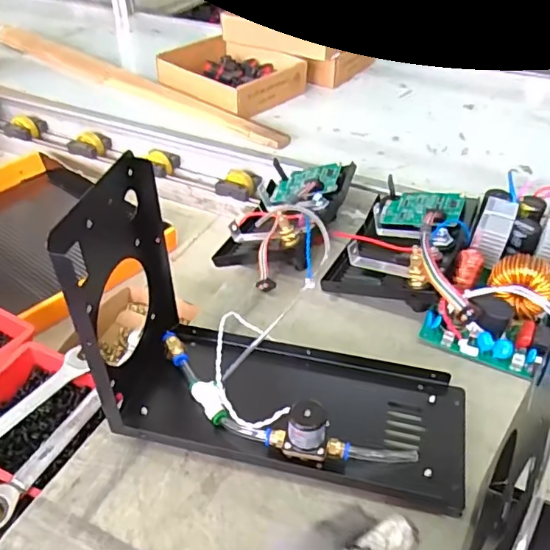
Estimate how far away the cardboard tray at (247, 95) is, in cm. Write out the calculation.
Endpoints: (157, 55), (301, 94)
Real size ~ 27.2 cm
Apparent size = sqrt((301 - 157)**2 + (94 - 55)**2) = 149 px
Focal length ~ 540 px
Distance = focal length * real size / apparent size = 540 * 27.2 / 149 = 98.6 cm
